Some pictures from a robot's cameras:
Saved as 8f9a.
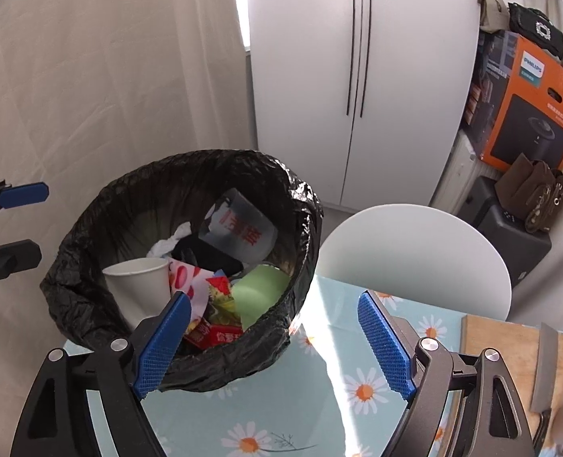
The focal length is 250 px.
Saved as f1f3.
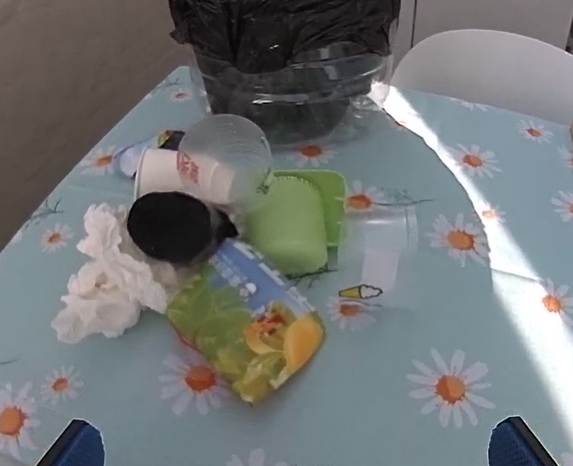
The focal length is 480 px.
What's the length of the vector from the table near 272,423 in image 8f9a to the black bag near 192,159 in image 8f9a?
Approx. 333 mm.
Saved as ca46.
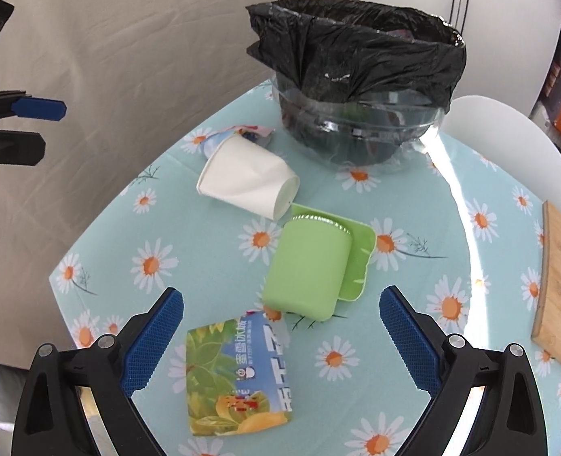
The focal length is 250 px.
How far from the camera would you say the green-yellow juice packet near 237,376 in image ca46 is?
Approx. 167 mm.
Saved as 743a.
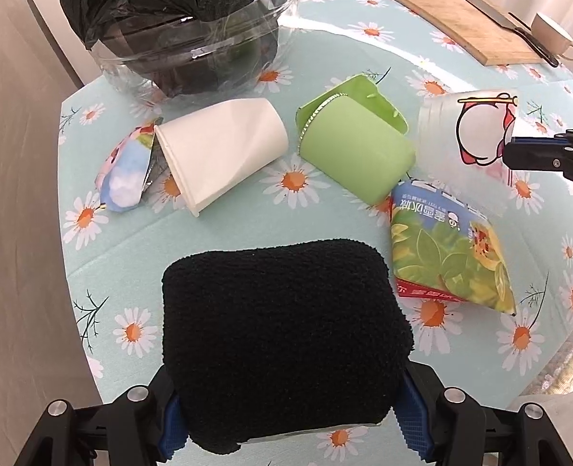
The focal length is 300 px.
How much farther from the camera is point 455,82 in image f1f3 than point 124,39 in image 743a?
486 mm.
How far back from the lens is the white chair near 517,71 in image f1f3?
Approx. 639 mm.
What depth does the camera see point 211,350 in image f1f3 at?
Approx. 318 mm.
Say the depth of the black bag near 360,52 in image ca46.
Approx. 149 mm.
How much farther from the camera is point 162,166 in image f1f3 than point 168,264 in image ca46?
179 mm.
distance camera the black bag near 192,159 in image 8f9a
Approx. 270 mm.
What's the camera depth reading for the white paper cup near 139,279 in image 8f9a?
Approx. 217 mm.
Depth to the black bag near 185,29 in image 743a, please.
Approx. 184 mm.
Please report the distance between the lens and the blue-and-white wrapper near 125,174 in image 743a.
Approx. 220 mm.
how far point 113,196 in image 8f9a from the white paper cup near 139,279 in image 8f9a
Approx. 103 mm.
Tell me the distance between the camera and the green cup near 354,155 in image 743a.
Approx. 218 mm.
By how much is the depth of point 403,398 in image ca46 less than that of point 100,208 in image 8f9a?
52 mm.
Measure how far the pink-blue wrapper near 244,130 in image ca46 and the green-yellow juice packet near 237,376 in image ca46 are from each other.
Approx. 261 mm.
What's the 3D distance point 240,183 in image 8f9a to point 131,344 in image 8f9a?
Approx. 236 mm.
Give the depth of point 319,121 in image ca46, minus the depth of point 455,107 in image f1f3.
-368 mm.
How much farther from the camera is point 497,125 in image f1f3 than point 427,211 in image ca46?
303 mm.
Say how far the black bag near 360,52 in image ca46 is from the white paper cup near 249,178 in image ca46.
Approx. 160 mm.
